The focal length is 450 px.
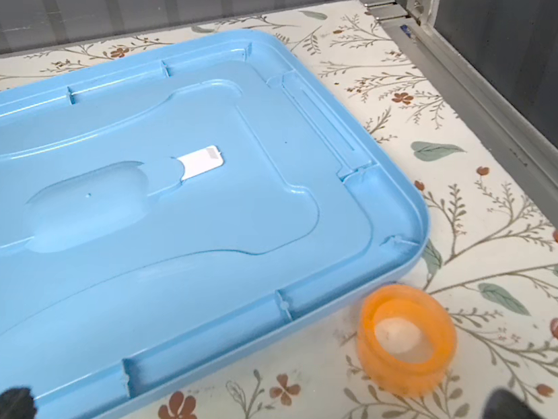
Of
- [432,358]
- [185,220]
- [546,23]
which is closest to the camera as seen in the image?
[432,358]

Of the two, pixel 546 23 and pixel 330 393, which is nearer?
pixel 330 393

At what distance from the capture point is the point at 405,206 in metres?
0.254

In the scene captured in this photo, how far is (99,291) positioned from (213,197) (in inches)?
3.04

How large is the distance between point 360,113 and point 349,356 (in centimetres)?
16.6

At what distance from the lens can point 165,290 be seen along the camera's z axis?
0.228m

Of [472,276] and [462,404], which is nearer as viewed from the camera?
[462,404]

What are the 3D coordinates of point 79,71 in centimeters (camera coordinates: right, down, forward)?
(-15.4, -10.0, 33.4)

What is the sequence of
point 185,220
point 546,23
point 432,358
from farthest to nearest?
point 546,23, point 185,220, point 432,358

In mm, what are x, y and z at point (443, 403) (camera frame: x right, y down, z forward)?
(67, 73, 200)

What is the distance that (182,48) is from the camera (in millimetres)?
354

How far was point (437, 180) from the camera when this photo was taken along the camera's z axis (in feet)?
0.911

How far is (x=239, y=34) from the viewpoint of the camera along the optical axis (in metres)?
0.363

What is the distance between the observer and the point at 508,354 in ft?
0.695

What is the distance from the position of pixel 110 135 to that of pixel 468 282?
23.6cm

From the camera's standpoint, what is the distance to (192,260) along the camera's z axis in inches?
9.38

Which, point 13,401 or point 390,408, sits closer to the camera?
point 13,401

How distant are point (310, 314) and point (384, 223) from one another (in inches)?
2.84

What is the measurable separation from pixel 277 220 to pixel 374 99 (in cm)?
13.2

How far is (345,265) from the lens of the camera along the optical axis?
0.235m

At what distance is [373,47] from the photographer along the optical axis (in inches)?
14.84

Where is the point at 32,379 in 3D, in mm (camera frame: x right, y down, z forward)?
(-108, 68, 202)

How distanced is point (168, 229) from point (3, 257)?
0.291 feet
